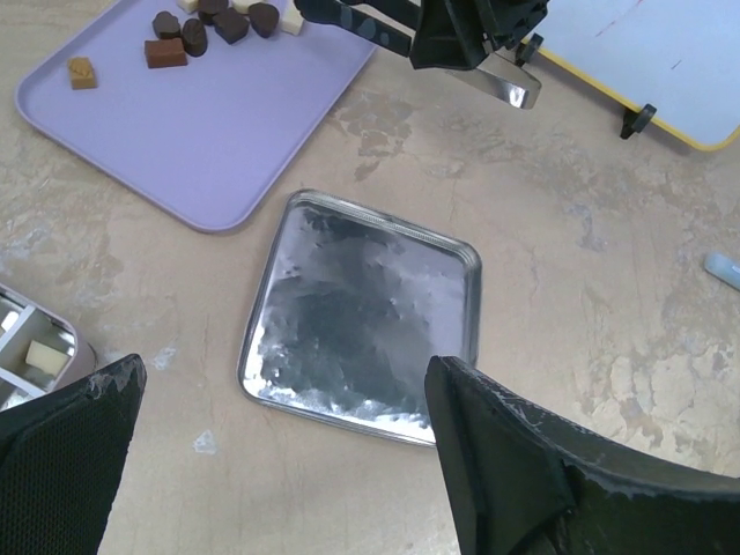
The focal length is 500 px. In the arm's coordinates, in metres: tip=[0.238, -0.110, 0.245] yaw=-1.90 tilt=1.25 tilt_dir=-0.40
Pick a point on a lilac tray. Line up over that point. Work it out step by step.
Lilac tray: at (193, 132)
Where the gripper would land: (240, 443)
Gap right in the picture ≈ -0.060 m
Gap up in the picture ≈ 0.260 m
Picture right, in the arm's axes = (cos(yaw), sin(yaw)) = (cos(-1.90), sin(-1.90)) = (-0.323, -0.946)
Picture up, in the arm's axes = (-sin(yaw), cos(yaw)) = (0.946, -0.323)
Move = gap right × picture right + gap up × picture up = -0.060 × (-0.323, -0.946) + 0.260 × (0.946, -0.323) = (0.265, -0.027) m
Target = tip + move = (0.238, -0.110) + (0.265, -0.027) = (0.503, -0.137) m
Length of the move = √(0.265² + (-0.027)²) = 0.266 m
Lined up before moving (within 0.02 m)? 0.266 ≥ 0.02, so no
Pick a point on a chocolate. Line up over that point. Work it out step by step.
Chocolate: at (193, 29)
Where the gripper would land: (240, 443)
Gap right in the picture ≈ -0.072 m
Gap up in the picture ≈ 0.365 m
Picture right, in the arm's axes = (cos(yaw), sin(yaw)) = (cos(-1.90), sin(-1.90)) = (-0.323, -0.946)
Picture up, in the arm's axes = (-sin(yaw), cos(yaw)) = (0.946, -0.323)
Move = gap right × picture right + gap up × picture up = -0.072 × (-0.323, -0.946) + 0.365 × (0.946, -0.323) = (0.369, -0.050) m
Target = tip + move = (0.238, -0.110) + (0.369, -0.050) = (0.607, -0.160) m
Length of the move = √(0.369² + (-0.050)²) = 0.372 m
Lined up before moving (within 0.02 m)? 0.372 ≥ 0.02, so no
